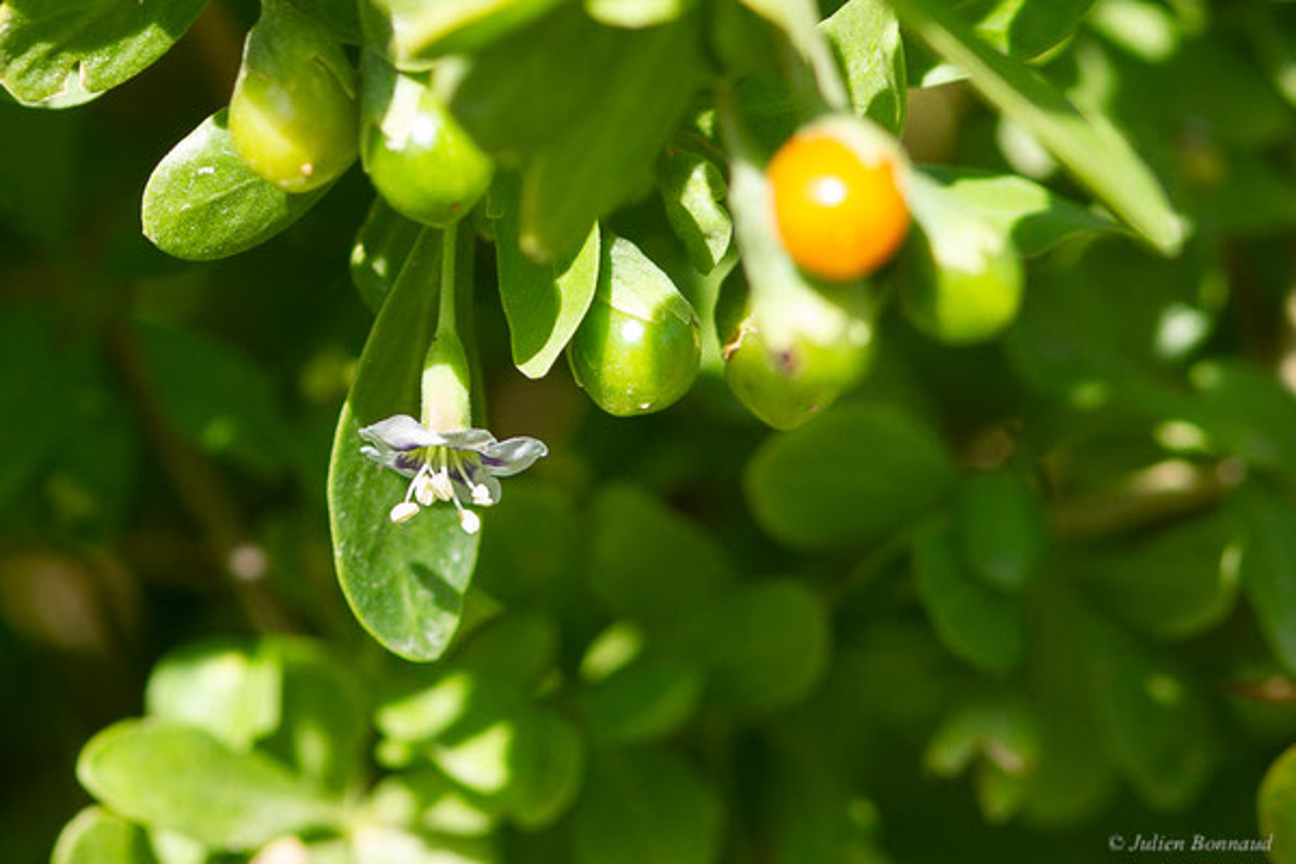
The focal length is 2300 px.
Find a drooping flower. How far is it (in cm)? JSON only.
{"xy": [448, 465], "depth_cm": 13.4}
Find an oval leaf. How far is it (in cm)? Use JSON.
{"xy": [363, 495], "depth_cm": 13.3}
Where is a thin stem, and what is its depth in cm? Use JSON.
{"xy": [448, 279], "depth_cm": 12.8}
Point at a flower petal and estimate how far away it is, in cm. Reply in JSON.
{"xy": [400, 435], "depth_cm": 12.6}
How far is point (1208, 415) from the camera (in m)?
0.170
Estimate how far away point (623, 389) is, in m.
0.124
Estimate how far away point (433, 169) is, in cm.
11.8
